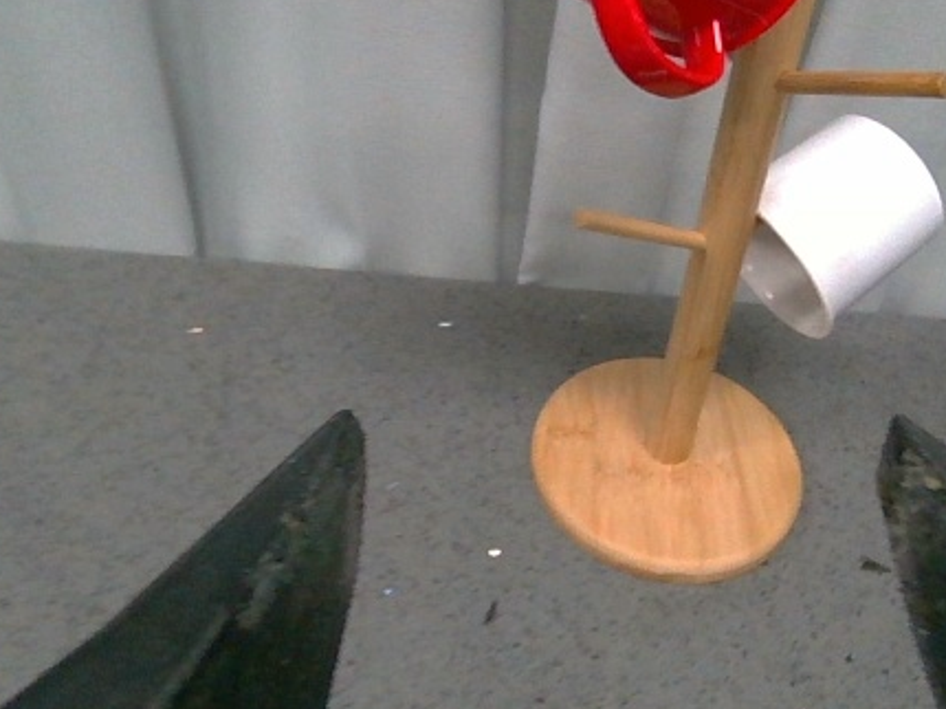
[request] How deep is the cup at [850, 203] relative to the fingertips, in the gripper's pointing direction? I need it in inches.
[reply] 8.9 inches
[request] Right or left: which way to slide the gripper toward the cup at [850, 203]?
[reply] Right
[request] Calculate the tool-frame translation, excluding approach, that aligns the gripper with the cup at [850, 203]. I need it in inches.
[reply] 4.4 inches right; 2.9 inches down
